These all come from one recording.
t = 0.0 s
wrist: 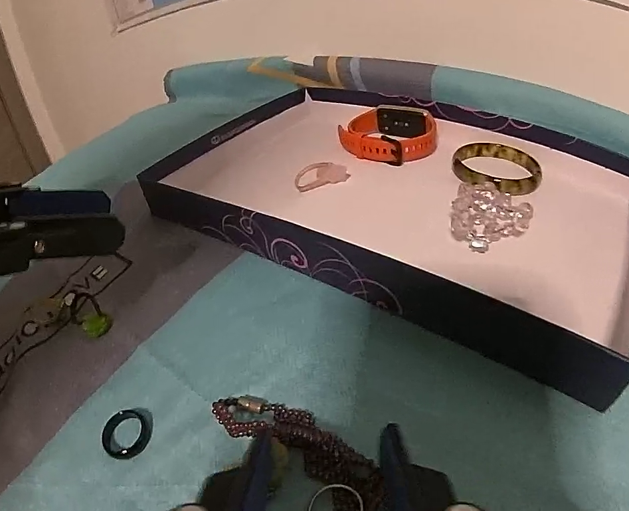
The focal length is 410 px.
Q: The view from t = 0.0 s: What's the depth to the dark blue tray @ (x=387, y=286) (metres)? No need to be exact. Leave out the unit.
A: 0.16
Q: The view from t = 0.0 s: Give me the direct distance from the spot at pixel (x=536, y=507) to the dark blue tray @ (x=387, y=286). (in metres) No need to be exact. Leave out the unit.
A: 0.10
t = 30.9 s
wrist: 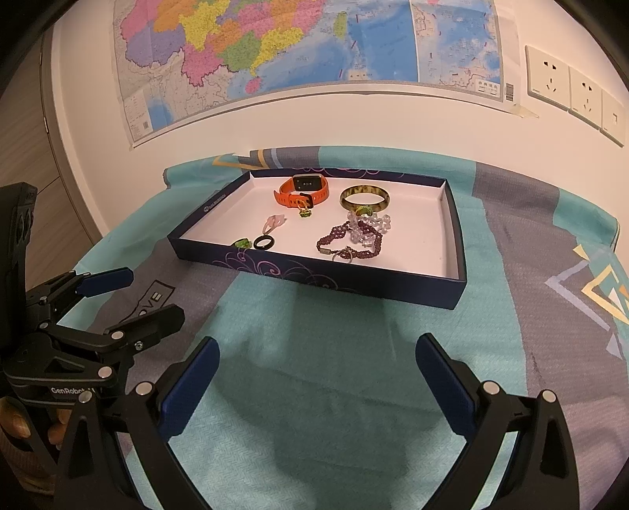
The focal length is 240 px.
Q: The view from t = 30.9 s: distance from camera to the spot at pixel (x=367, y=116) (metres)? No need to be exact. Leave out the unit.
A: 0.31
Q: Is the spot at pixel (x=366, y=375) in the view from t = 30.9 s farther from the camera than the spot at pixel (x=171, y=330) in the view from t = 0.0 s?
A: No.
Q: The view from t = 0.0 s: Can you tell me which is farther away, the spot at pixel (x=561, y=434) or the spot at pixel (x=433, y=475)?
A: spot at pixel (x=561, y=434)
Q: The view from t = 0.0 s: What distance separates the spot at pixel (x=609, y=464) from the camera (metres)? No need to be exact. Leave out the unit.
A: 0.10
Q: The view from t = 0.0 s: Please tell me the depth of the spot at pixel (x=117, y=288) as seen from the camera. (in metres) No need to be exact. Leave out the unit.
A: 0.22
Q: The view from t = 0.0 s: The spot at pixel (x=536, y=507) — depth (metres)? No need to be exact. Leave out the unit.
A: 0.10
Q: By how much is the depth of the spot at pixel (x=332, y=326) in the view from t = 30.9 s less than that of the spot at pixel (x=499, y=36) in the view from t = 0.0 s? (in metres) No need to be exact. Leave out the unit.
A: 0.13
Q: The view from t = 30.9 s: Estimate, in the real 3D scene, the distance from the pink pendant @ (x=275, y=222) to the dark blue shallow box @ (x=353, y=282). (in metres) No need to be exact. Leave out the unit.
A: 0.13
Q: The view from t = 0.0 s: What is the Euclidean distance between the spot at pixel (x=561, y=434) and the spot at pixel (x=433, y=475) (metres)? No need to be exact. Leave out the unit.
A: 0.07
